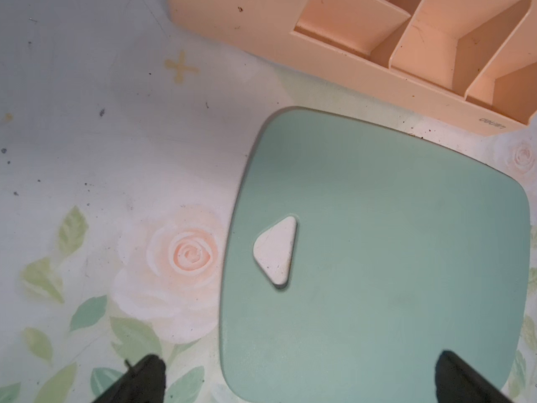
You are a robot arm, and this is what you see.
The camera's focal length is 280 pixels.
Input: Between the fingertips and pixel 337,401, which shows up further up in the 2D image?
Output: the fingertips
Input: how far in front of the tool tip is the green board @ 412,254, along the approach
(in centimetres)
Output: ~16.0 centimetres
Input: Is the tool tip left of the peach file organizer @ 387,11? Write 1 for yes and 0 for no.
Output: 1
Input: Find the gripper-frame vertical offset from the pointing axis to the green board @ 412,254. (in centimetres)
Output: down by 9.6 centimetres
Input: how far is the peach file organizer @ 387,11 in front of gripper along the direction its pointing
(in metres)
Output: ~0.169 metres
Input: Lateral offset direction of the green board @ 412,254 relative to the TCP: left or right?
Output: right
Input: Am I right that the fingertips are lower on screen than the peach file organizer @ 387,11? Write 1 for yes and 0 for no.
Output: 1
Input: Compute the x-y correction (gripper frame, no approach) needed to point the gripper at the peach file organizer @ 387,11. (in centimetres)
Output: right by 6.1 centimetres and up by 10.2 centimetres
